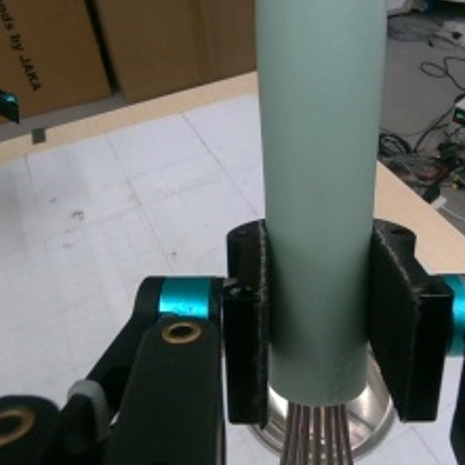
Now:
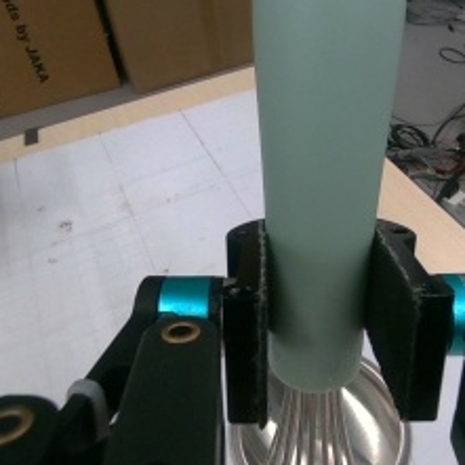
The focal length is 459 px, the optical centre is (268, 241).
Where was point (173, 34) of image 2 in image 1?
[164, 46]
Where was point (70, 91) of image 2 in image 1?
[62, 100]
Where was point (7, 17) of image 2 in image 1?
[2, 27]
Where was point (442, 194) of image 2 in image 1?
[425, 199]
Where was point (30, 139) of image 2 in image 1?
[38, 138]
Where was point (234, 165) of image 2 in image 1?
[233, 161]
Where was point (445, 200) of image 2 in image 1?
[426, 205]
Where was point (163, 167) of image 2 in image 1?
[167, 163]
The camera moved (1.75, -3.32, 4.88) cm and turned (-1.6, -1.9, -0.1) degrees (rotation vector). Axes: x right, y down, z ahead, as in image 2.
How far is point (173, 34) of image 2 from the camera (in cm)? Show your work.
In image 1: (164, 46)
Lens distortion: small
With the camera's turn undone = (164, 46) rotated by (1.6, 1.9, 0.1) degrees = (179, 32)
Shift in x = 179 − 173 = 6 px, too small to triangulate
Depth ≈ 191.7 cm
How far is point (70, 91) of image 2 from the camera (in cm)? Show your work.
In image 1: (62, 100)
Lens distortion: small
With the camera's turn undone = (62, 100) rotated by (1.6, 1.9, 0.1) degrees = (79, 88)
Shift in x = 79 − 70 = 9 px, too small to triangulate
Depth ≈ 201.0 cm
